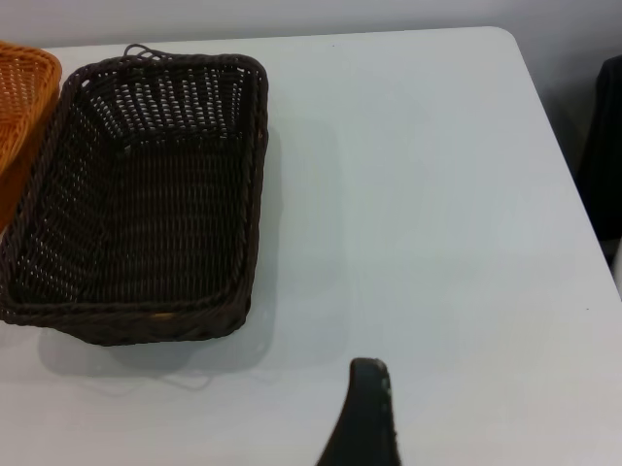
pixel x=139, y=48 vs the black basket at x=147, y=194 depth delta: 163 mm
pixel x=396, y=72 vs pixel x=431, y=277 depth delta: 153 mm
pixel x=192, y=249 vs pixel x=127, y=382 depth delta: 75 mm
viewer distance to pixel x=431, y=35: 693 mm
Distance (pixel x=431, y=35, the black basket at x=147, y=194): 378 mm
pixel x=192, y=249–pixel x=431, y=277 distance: 211 mm
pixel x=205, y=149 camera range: 606 mm
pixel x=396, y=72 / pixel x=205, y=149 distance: 228 mm
